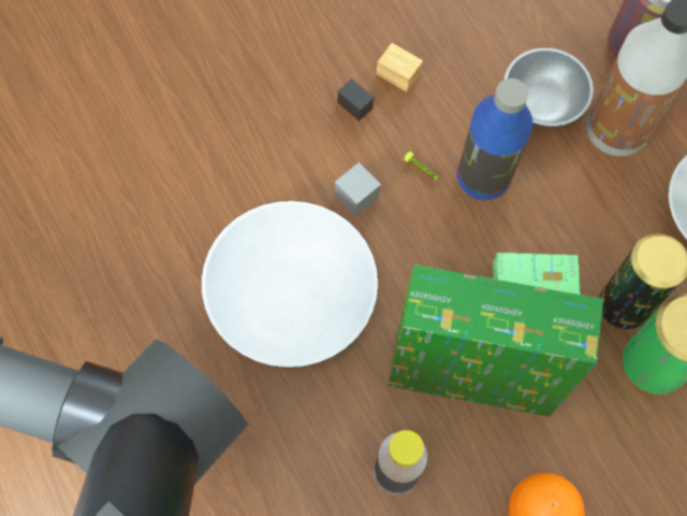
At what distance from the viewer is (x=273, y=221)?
3.700 feet

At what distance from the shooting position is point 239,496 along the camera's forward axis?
1052 mm

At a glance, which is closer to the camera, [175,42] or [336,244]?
[336,244]

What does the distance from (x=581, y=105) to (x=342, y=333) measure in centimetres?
37.1

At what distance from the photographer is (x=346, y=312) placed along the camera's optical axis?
1.110 metres

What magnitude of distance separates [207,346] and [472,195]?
0.324 metres

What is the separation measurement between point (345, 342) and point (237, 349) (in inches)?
4.13

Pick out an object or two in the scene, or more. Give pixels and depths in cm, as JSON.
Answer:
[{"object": "block", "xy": [398, 67], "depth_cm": 120.2}, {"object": "bowl", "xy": [289, 284], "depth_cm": 112.9}, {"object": "can", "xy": [644, 281], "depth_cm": 100.6}]

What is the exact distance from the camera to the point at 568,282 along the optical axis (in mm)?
1113

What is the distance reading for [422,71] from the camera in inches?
48.45

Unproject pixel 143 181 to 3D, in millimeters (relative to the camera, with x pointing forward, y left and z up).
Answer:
(1172, 216, 83)

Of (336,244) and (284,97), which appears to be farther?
(284,97)

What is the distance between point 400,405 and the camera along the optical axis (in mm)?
1090

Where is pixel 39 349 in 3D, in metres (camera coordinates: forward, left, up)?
(1.100, 0.309, -0.093)

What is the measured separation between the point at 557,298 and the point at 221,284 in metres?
0.352

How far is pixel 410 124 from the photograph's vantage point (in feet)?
3.956

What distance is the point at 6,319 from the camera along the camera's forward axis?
1.110m
